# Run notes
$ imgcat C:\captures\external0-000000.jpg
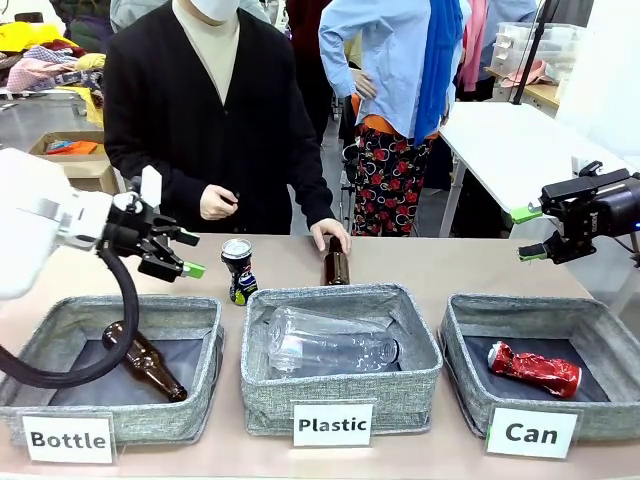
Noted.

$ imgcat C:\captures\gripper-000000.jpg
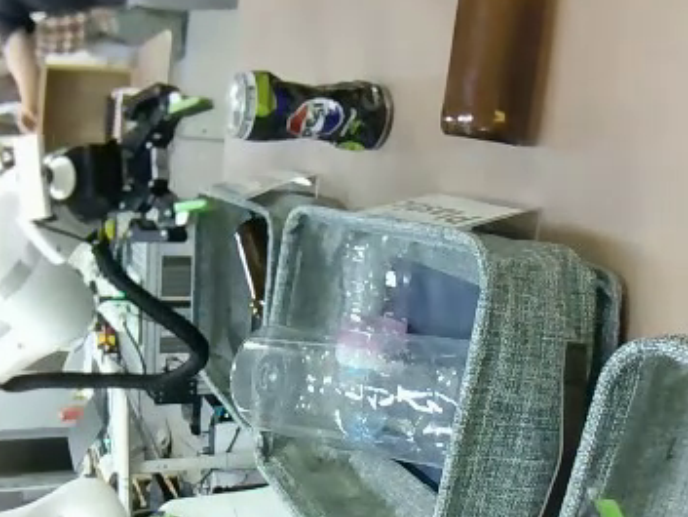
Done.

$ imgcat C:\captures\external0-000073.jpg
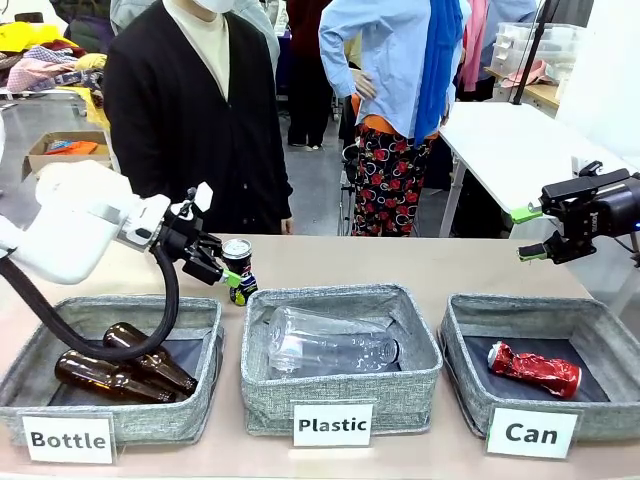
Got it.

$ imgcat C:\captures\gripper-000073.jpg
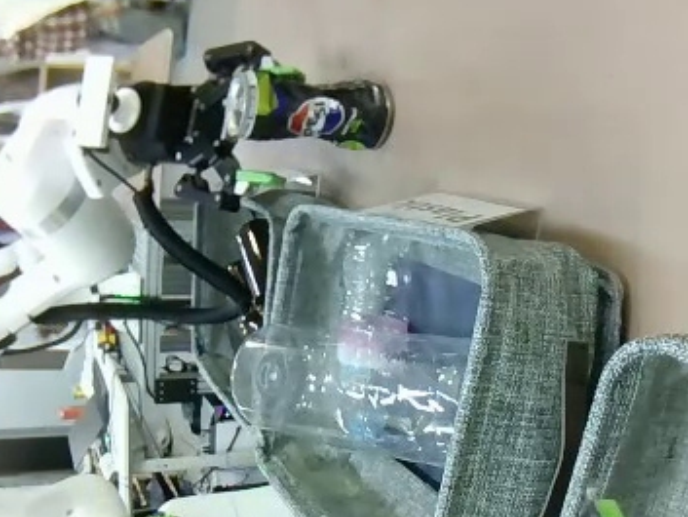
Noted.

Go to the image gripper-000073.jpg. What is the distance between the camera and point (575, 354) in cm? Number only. 34.5
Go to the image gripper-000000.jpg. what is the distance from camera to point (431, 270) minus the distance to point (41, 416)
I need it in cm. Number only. -500.6
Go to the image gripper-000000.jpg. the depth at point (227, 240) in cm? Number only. 88.3
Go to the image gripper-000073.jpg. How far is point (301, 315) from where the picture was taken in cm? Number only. 59.6
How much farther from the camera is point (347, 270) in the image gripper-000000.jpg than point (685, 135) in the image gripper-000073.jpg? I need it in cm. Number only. 25.4
